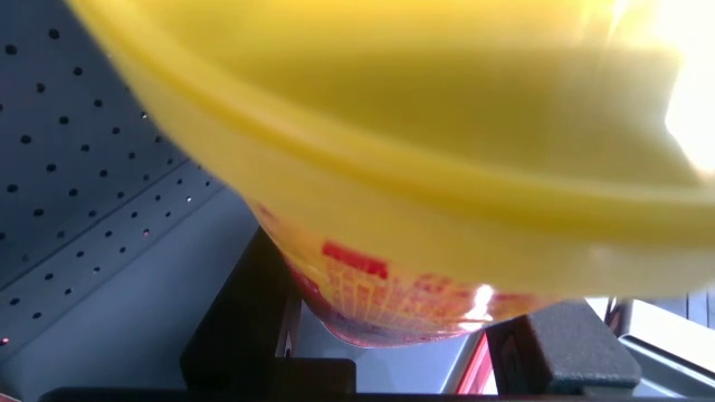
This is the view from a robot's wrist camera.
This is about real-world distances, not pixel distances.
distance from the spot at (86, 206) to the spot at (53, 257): 43 millimetres.
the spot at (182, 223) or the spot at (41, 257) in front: The spot at (41, 257).
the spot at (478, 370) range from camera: 265 millimetres.
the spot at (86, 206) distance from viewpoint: 274 millimetres.
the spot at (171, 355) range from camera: 276 millimetres.
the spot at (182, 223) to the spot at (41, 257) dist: 108 millimetres.
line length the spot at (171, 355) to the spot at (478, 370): 231 millimetres.
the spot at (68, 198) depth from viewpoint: 261 millimetres.
